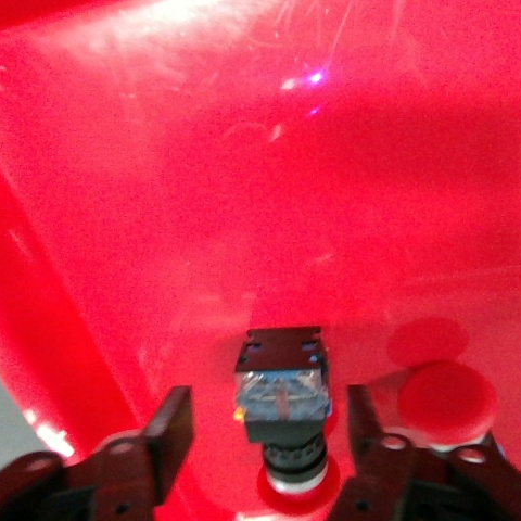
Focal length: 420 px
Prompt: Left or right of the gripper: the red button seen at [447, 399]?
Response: Right

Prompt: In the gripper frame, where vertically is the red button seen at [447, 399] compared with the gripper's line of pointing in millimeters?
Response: 8 mm up

